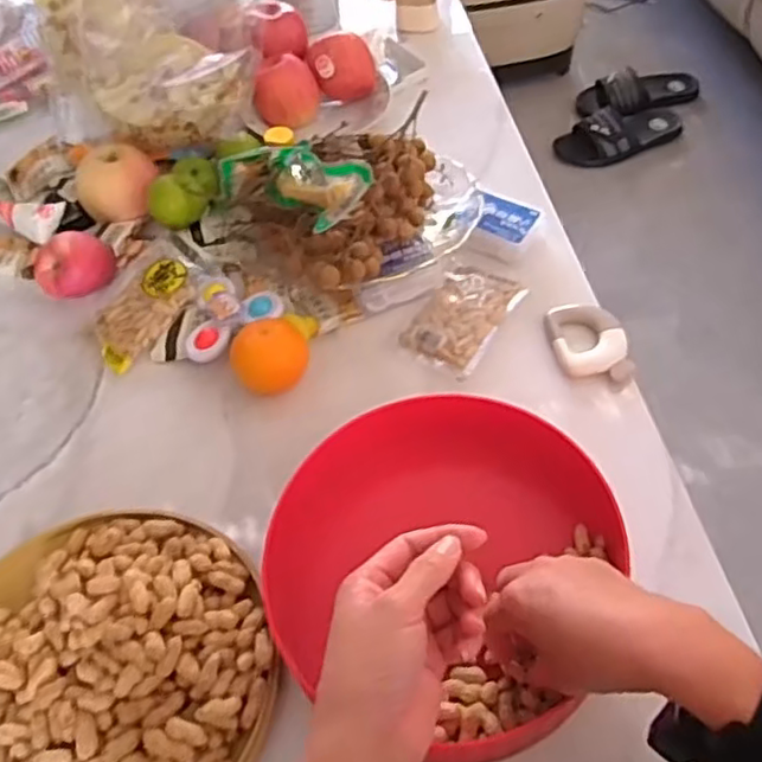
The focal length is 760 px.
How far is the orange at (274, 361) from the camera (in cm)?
66.0
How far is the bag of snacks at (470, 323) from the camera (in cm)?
72.3
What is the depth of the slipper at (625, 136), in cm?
147.6
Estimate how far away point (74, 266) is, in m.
0.69
